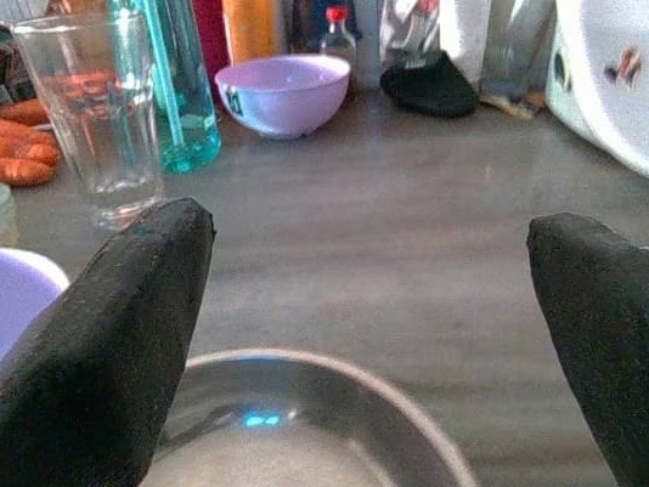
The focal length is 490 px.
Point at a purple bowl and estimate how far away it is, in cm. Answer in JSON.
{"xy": [285, 95], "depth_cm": 45.2}
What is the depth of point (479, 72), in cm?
56.4
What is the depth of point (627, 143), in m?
0.35
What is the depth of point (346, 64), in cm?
51.9
